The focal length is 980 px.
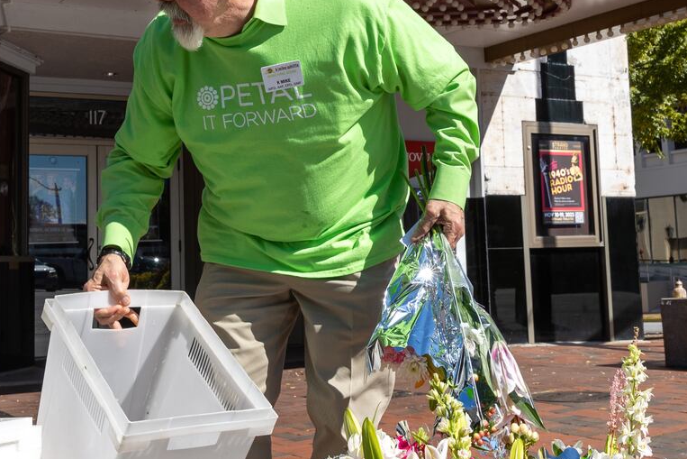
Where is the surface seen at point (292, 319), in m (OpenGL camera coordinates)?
(-0.15, -0.26, -2.88)

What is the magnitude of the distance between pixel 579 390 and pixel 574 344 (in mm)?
4339

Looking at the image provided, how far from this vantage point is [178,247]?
11232 millimetres

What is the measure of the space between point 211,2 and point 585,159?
1029cm

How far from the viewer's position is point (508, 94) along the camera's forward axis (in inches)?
464

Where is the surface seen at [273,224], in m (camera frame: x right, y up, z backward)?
(-0.19, 0.02, -2.69)

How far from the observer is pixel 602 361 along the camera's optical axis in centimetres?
1011

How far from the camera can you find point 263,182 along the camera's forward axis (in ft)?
8.75

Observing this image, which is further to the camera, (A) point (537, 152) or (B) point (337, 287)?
(A) point (537, 152)

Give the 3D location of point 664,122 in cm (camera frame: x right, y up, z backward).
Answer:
(632, 214, -2017)

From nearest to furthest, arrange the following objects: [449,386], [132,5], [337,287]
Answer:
[449,386], [337,287], [132,5]

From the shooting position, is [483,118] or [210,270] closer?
[210,270]

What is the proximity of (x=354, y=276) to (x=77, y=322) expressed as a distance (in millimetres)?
762

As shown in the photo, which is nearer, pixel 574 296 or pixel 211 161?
pixel 211 161

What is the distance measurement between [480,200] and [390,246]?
885cm

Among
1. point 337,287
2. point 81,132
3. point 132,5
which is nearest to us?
point 337,287

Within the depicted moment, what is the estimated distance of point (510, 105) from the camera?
1179 cm

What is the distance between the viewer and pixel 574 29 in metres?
10.7

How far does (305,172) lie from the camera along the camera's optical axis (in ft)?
8.64

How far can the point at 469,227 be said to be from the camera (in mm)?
11661

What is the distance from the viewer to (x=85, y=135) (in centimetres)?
1104

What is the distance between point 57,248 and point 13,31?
3.15 metres

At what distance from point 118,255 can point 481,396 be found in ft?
3.30
